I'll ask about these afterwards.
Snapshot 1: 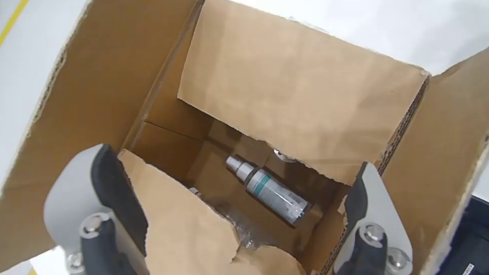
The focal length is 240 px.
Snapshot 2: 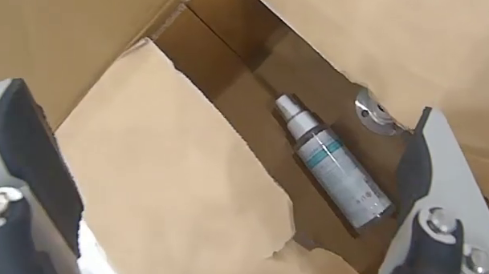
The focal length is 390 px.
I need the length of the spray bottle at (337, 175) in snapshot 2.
0.137m
